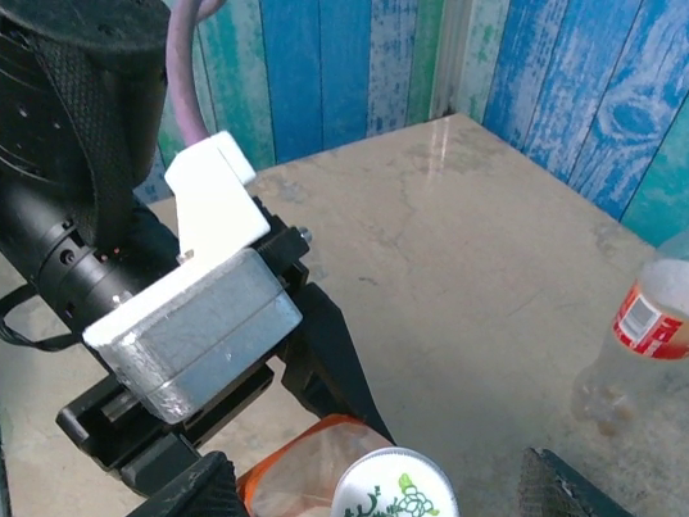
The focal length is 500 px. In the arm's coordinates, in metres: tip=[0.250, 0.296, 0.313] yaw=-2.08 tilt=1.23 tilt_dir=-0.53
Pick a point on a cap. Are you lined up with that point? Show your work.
Cap: at (394, 512)
Where the gripper would land if it went straight down: (374, 513)
Error right in the picture ~ 0.004 m
Error up in the picture ~ 0.001 m
Picture right, in the arm's axes = (cos(yaw), sin(yaw)) = (cos(-2.08), sin(-2.08)) = (-0.487, -0.873)
Picture up, in the arm's axes = (-sin(yaw), cos(yaw)) = (0.873, -0.487)
Move = error right * picture right + error up * picture up = 0.004 * (-0.487, -0.873) + 0.001 * (0.873, -0.487) = (-0.001, -0.004) m
Target = tip + move = (0.250, 0.296) + (-0.001, -0.004) = (0.249, 0.292) m
Length of the move = sqrt((-0.001)**2 + (-0.004)**2) = 0.004 m
Lined up (within 0.02 m)? 0.004 < 0.02, so yes
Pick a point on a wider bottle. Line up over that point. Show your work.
Wider bottle: at (685, 291)
Where the gripper would land if it went straight down: (374, 513)
Error right in the picture ~ 0.201 m
Error up in the picture ~ 0.183 m
Picture right, in the arm's axes = (cos(yaw), sin(yaw)) = (cos(-2.08), sin(-2.08)) = (-0.487, -0.873)
Picture up, in the arm's axes = (-sin(yaw), cos(yaw)) = (0.873, -0.487)
Move = error right * picture right + error up * picture up = 0.201 * (-0.487, -0.873) + 0.183 * (0.873, -0.487) = (0.062, -0.265) m
Target = tip + move = (0.250, 0.296) + (0.062, -0.265) = (0.312, 0.031) m
Length of the move = sqrt(0.062**2 + (-0.265)**2) = 0.272 m
Lined up before moving (within 0.02 m)? 0.272 >= 0.02, so no
